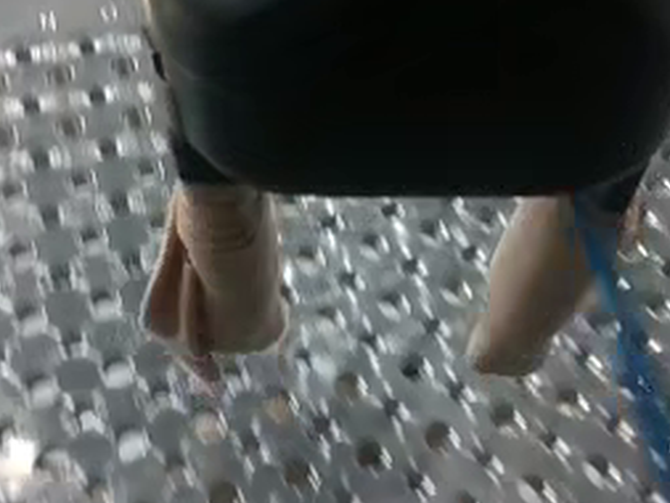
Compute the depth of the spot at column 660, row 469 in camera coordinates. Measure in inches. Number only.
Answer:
8.7
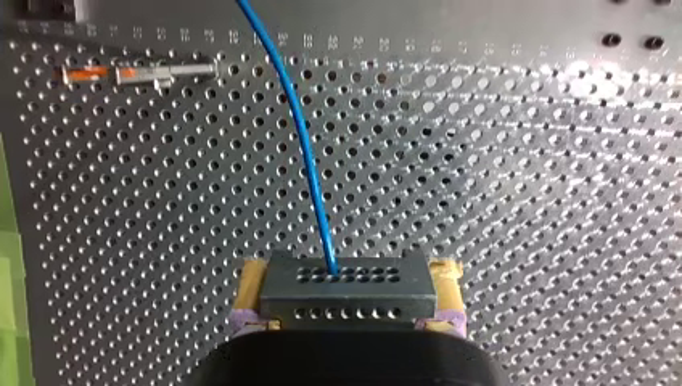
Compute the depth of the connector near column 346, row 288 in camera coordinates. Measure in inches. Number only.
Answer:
4.4
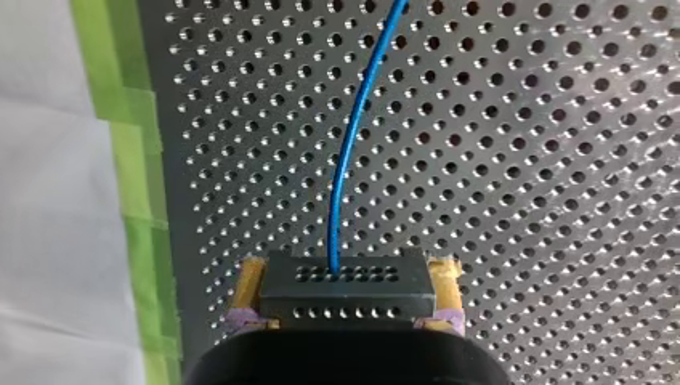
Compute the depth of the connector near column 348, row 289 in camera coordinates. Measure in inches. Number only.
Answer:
4.4
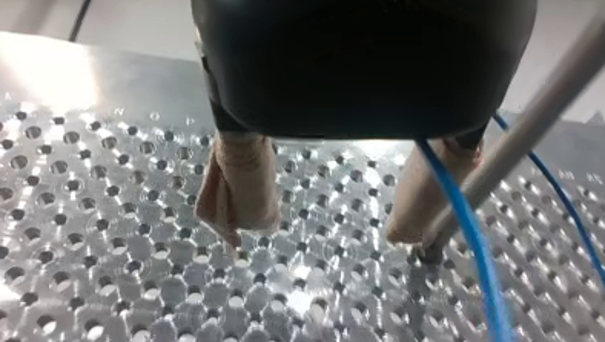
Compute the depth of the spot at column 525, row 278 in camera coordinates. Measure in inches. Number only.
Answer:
10.0
